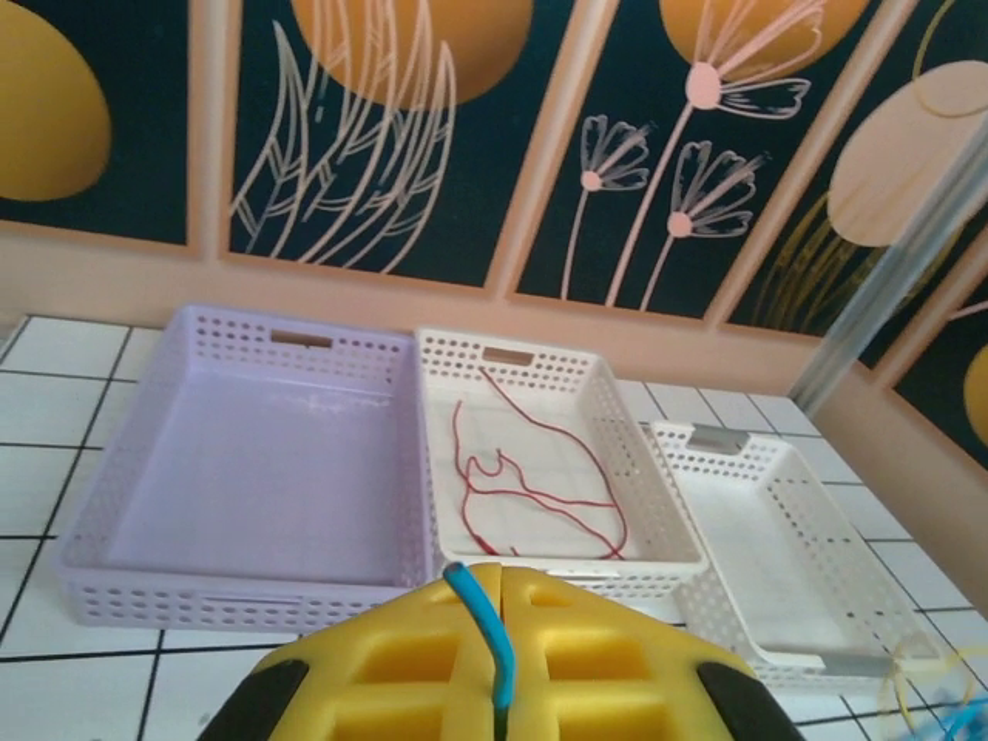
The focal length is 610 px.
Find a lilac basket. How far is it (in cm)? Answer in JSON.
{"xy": [255, 500], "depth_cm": 56.2}
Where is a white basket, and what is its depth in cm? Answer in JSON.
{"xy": [794, 595], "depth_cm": 66.5}
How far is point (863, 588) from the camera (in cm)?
63.9
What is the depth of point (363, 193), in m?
0.68
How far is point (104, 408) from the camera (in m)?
0.60
